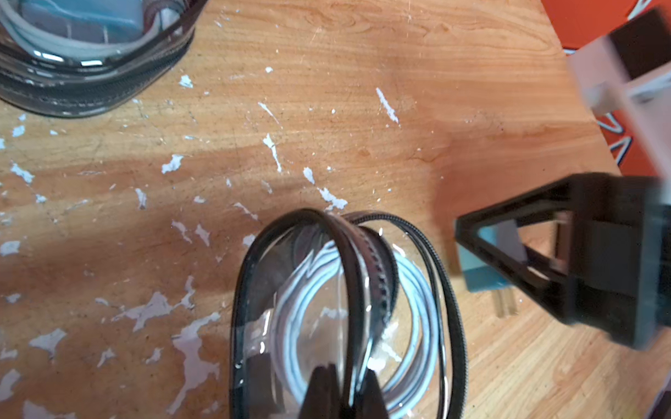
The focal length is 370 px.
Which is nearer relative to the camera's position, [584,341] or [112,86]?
[112,86]

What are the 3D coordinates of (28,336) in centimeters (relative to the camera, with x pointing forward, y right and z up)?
(13.9, -10.7, -4.1)

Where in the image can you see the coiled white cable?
(419, 317)

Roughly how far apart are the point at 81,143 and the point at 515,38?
1.456ft

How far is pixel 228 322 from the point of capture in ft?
0.568

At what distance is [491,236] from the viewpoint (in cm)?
22.9

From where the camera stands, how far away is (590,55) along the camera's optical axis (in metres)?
0.205

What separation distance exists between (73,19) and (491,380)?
28.7 cm

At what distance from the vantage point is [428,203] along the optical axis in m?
0.262

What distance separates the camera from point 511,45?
0.407 m

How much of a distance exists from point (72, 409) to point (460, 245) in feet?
0.688

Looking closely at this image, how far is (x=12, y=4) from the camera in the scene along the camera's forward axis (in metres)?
0.143

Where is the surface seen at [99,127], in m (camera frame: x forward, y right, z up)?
(0.168, -0.105, 0.035)

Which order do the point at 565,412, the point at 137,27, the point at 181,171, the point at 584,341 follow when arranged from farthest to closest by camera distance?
1. the point at 584,341
2. the point at 565,412
3. the point at 181,171
4. the point at 137,27

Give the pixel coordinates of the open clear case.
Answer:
[239,333]

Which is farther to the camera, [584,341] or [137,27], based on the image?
[584,341]

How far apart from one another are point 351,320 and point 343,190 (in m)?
0.142

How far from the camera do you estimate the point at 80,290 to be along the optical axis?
149mm

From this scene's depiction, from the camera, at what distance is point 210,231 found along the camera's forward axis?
0.591 ft
